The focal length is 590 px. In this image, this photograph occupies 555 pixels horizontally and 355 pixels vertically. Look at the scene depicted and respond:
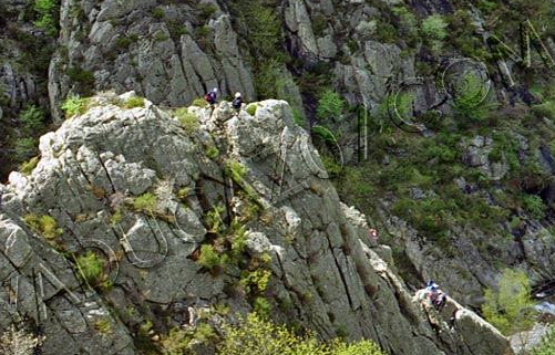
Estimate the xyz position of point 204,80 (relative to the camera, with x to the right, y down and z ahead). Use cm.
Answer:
(-776, -1033, 6292)

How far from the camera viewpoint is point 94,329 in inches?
970

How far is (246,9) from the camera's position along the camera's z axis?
74177 mm

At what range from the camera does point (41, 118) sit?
6084 centimetres

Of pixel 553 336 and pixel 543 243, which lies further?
pixel 543 243

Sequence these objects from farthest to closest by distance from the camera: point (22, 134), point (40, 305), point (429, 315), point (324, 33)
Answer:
1. point (324, 33)
2. point (22, 134)
3. point (429, 315)
4. point (40, 305)

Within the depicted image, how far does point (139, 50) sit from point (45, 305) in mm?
42025

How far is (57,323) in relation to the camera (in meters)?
24.3

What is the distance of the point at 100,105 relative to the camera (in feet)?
102

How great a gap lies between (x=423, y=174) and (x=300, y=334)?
4502 centimetres

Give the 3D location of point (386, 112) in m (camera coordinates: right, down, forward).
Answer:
(13.47, -8.11, 74.44)

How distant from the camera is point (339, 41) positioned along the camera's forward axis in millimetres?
76084

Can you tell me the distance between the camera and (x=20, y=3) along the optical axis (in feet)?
217

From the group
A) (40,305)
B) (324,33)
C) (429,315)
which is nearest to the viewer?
(40,305)

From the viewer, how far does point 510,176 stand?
71292 millimetres

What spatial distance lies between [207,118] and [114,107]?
5529mm

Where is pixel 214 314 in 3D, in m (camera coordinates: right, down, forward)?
(-2.89, 6.27, 26.81)

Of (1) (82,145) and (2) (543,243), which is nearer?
(1) (82,145)

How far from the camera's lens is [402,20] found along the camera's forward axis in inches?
3079

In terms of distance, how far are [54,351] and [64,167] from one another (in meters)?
8.52

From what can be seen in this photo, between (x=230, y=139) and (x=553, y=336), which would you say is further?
(x=230, y=139)

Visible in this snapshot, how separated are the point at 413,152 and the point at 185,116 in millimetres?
45102

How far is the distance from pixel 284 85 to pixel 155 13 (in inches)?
661
